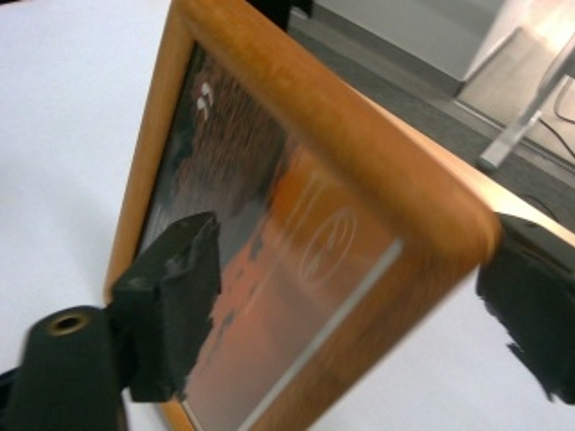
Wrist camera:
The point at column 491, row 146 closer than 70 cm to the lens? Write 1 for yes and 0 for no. 0
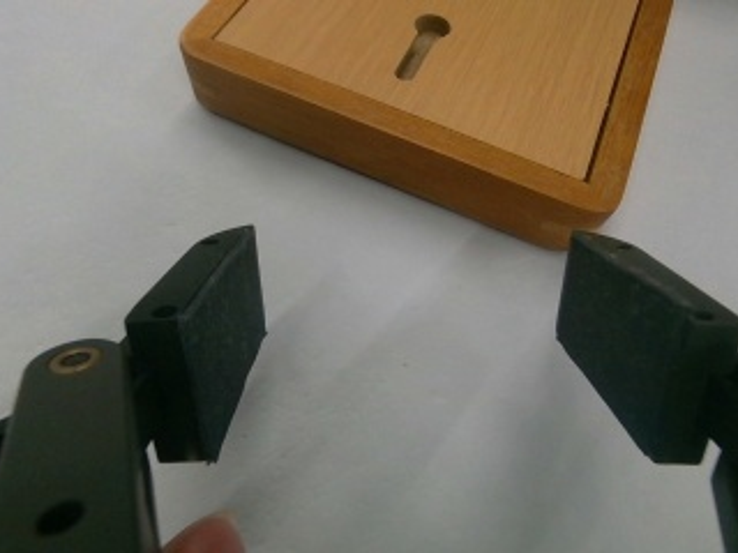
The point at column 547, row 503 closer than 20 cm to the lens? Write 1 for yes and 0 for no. 1
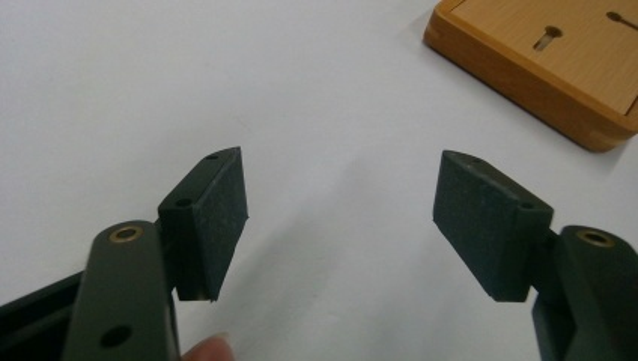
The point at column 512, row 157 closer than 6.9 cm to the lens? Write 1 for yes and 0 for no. 0
